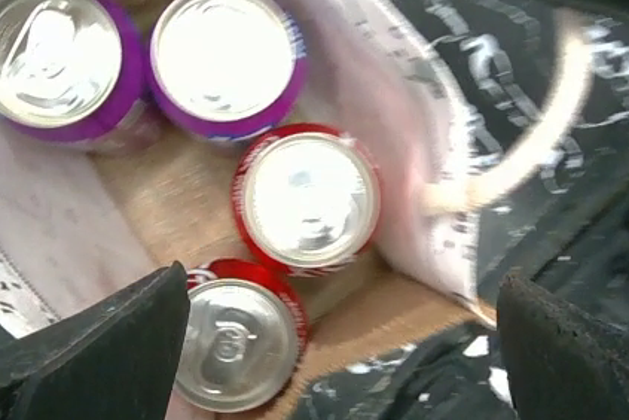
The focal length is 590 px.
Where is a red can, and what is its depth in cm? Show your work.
Pixel: (305, 189)
Edges: (306, 124), (306, 276)
Apparent size = 276 - 124 = 152 px
True size ≈ 6.1 cm
Depth = focal length · true size / apparent size = 590 · 6.1 / 152 = 23.7 cm
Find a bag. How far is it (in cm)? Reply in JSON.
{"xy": [45, 228], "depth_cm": 24.8}
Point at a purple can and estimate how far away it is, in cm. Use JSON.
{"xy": [57, 52], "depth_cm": 21.8}
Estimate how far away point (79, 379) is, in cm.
9.0
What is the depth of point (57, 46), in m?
0.218
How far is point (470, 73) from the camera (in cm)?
35.9
